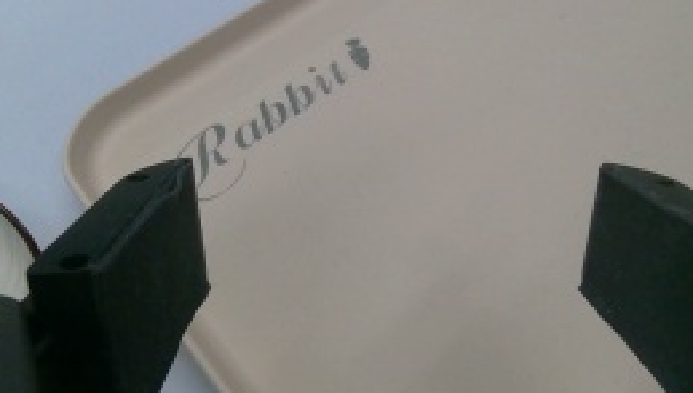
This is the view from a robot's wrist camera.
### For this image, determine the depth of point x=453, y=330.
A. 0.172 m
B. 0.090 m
A

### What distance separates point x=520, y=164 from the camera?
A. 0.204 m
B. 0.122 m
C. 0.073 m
A

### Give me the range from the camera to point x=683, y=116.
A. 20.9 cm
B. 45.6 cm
A

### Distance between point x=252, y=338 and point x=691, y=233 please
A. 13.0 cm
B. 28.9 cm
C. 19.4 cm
A

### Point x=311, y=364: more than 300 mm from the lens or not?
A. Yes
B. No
B

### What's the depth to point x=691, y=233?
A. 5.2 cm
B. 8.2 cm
B

